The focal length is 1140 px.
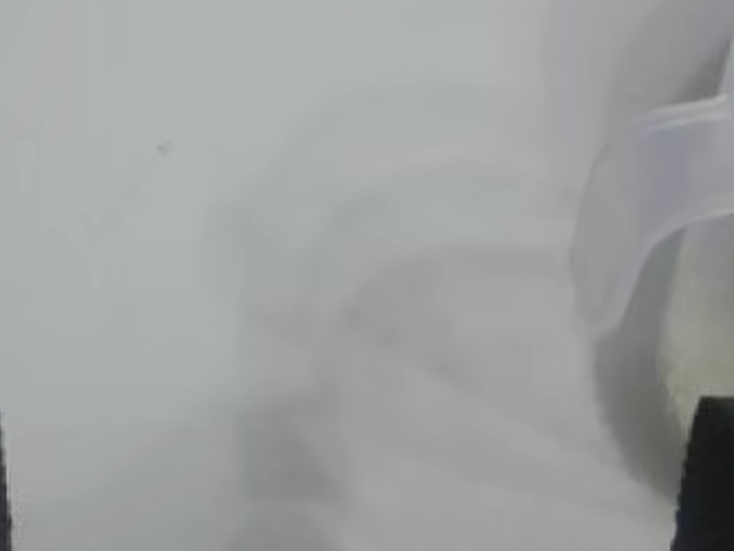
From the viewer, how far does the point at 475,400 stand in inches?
8.56

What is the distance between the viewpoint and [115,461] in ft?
0.687

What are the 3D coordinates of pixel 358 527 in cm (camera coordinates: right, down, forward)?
(-0.2, 4.4, 20.2)

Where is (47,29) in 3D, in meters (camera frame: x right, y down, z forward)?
(-0.078, -0.060, 0.277)

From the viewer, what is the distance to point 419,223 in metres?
0.243

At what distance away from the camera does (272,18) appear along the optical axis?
279 millimetres

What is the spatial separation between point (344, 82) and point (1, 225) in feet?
0.275

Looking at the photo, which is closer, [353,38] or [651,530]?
[651,530]

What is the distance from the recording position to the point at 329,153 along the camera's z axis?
0.255m

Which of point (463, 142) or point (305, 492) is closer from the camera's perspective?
point (305, 492)

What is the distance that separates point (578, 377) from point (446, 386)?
25mm

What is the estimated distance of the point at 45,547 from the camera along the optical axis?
199 mm

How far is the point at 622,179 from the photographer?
150 mm

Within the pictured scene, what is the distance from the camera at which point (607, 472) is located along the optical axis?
208 mm

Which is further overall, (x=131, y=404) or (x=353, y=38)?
(x=353, y=38)

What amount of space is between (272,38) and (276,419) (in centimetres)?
10.3

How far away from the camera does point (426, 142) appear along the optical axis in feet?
0.840

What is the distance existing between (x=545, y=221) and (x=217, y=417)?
8.0 centimetres

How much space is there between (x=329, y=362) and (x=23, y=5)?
12.9 cm

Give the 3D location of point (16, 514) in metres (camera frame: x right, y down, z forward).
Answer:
(-0.061, 0.042, 0.202)

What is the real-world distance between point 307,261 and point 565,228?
0.178 ft
